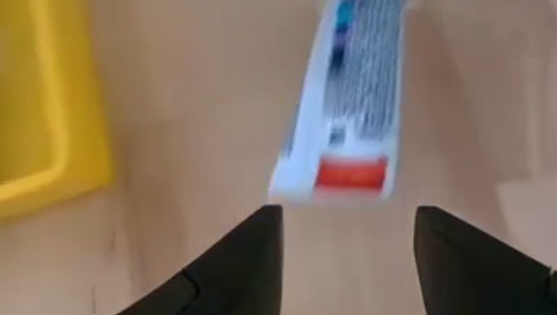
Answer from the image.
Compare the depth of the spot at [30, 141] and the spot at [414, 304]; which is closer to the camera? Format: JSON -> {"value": "spot at [414, 304]"}
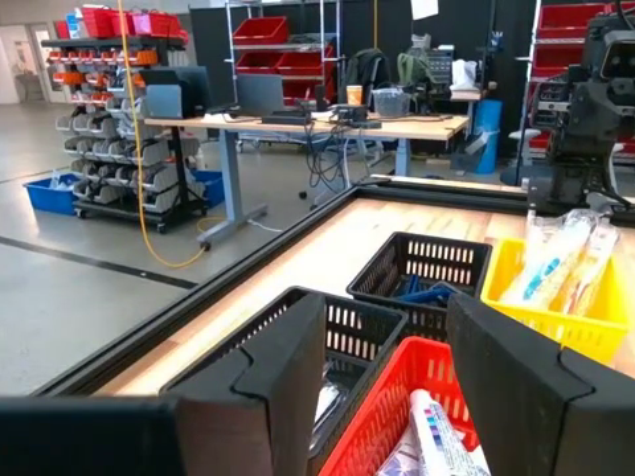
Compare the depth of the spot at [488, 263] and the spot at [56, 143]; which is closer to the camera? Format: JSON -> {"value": "spot at [488, 263]"}
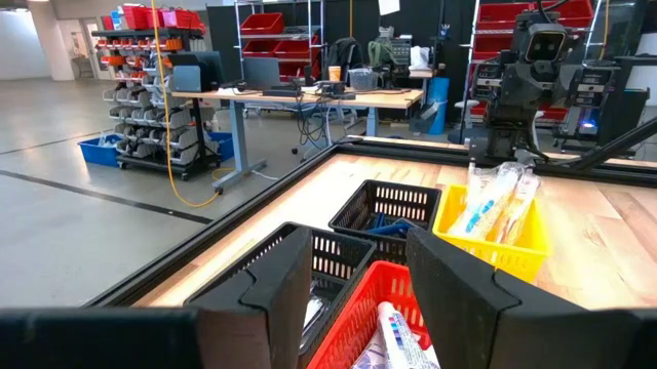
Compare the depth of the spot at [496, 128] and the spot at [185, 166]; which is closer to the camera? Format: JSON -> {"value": "spot at [496, 128]"}
